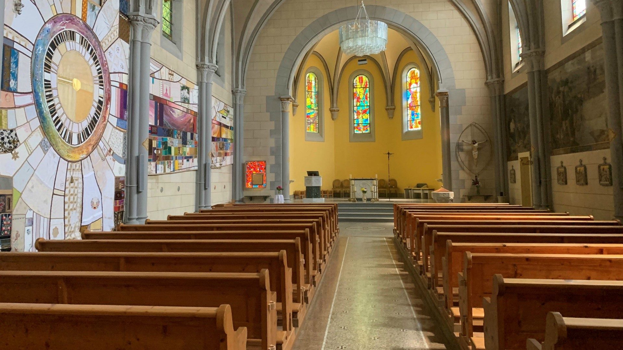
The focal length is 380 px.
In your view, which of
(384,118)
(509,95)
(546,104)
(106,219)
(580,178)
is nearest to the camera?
(106,219)

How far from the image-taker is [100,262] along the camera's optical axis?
9.27 feet

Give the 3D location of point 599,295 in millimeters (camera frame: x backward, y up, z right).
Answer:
(-1822, -580, 1391)

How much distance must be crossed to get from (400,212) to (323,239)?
2.67 m

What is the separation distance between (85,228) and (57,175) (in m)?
0.87

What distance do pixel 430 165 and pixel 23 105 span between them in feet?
51.7

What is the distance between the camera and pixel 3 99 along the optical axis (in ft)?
14.7

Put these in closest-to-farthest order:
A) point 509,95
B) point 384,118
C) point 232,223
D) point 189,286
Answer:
point 189,286 → point 232,223 → point 509,95 → point 384,118

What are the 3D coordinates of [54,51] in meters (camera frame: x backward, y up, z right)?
(-5.36, 1.75, -3.64)

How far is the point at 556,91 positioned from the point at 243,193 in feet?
33.9

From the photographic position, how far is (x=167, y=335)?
1.50 meters

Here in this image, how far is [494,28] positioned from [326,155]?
963 cm

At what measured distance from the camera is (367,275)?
17.9ft

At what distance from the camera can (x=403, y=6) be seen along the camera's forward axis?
14055mm

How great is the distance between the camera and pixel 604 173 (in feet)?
24.7

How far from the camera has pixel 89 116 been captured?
6.18 m

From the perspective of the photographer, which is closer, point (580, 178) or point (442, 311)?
point (442, 311)

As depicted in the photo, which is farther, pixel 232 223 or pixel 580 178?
pixel 580 178

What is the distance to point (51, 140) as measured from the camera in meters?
5.32

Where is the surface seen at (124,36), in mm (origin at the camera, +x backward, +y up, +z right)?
(-7293, 2679, -3620)

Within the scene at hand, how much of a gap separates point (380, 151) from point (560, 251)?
17187 mm

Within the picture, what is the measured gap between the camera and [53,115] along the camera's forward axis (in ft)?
17.5

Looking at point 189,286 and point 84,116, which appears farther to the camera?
point 84,116
